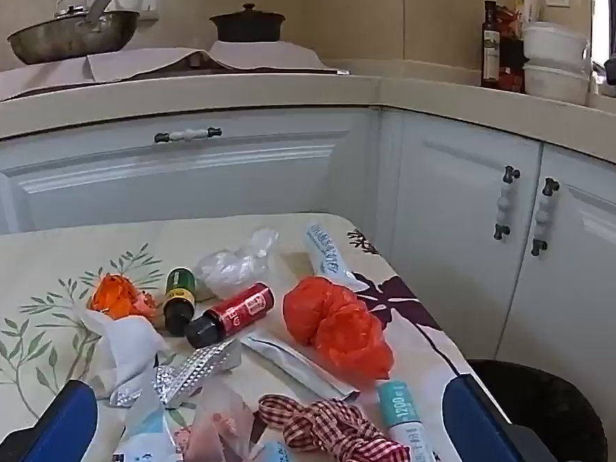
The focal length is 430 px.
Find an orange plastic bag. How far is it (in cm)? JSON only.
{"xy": [325, 318], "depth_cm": 26.0}
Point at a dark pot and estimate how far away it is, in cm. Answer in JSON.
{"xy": [248, 25], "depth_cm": 90.6}
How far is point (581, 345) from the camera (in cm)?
49.4
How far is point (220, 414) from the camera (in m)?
0.185
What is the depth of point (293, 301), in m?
0.284
